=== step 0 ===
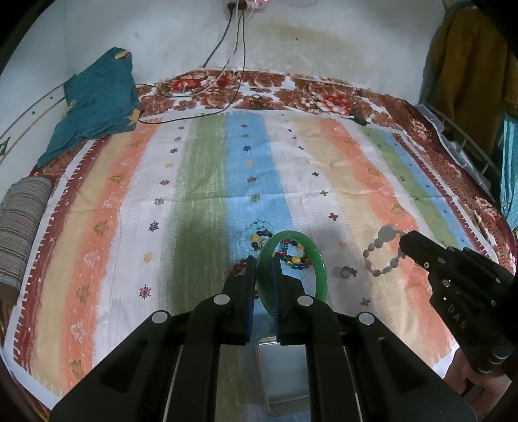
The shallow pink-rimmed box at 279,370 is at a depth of 7in.
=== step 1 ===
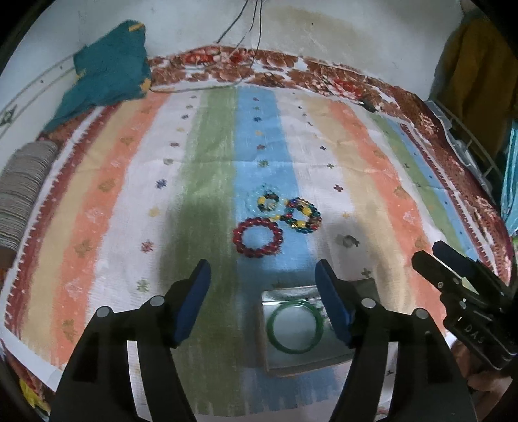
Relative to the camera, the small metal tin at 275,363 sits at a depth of 8in.
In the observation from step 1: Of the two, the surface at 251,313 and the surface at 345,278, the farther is the surface at 345,278.
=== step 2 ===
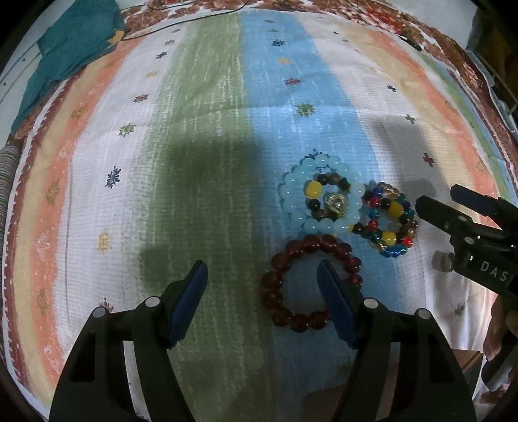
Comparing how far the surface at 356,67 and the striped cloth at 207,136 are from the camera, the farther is the surface at 356,67.
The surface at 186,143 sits 6in from the camera.
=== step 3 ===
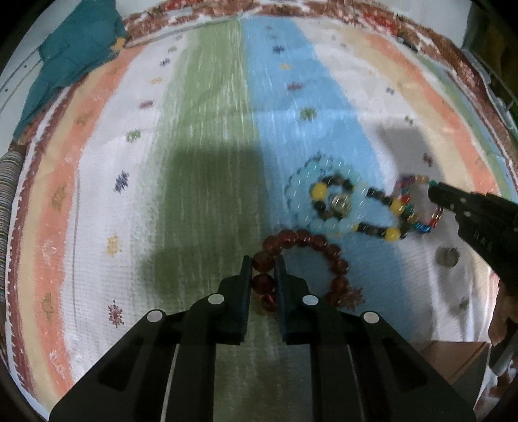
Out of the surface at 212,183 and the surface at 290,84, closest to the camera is the surface at 212,183.
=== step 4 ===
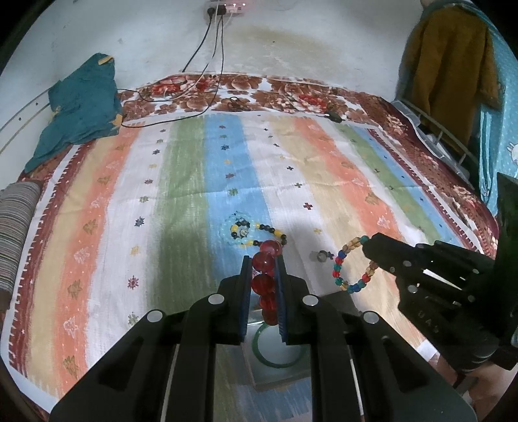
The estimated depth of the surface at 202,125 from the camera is 23in.
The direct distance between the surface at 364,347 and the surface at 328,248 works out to 12in.
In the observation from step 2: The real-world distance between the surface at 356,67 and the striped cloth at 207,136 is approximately 10in.
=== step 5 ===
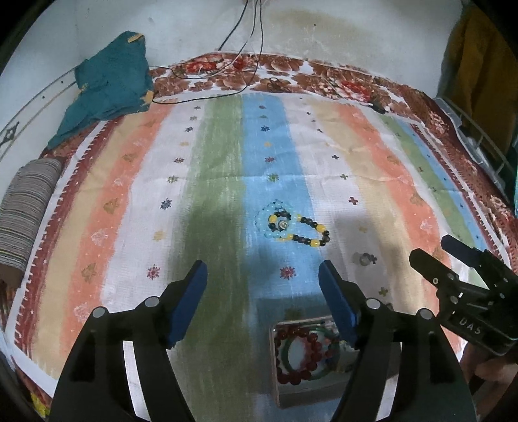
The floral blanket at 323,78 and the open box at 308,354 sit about 36in from each other.
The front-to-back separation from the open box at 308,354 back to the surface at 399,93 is 20in.
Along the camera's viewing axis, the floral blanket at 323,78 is 27in out.
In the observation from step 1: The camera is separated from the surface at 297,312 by 9in.
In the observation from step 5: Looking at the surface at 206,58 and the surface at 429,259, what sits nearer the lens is the surface at 429,259.
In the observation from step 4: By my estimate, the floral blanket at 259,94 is 30in from the camera.
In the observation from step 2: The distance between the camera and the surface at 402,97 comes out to 8in.
